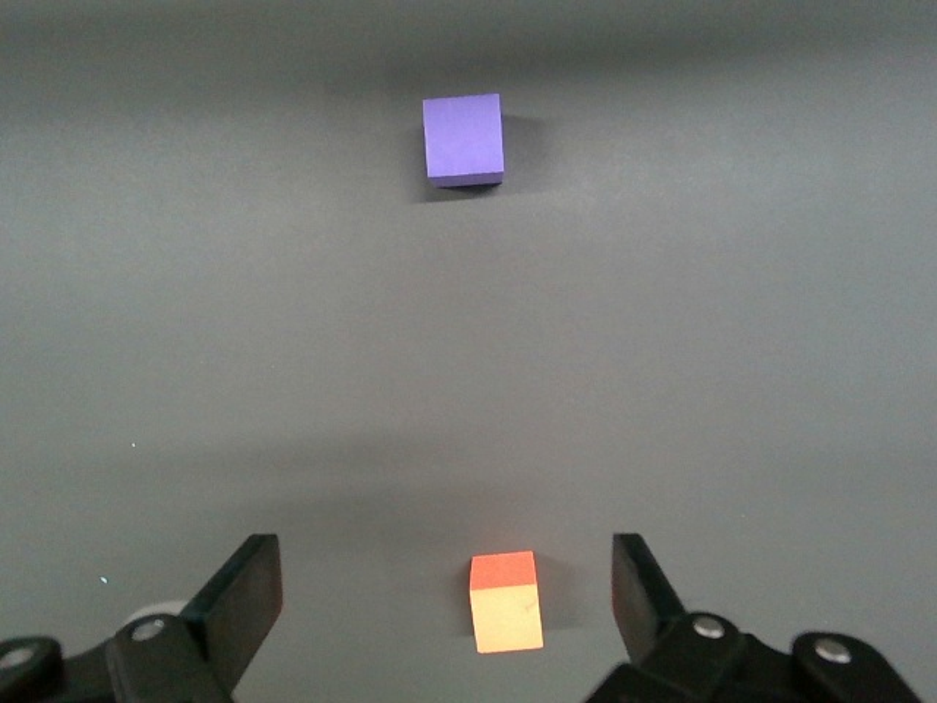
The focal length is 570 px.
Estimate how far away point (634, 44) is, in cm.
48.3
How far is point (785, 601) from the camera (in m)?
0.555
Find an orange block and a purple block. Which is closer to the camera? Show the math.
Orange block: pixel (505, 601), depth ≈ 50.4 cm
Purple block: pixel (463, 138), depth ≈ 44.3 cm
Depths: 44.3 < 50.4
Answer: purple block
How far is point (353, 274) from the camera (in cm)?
52.3
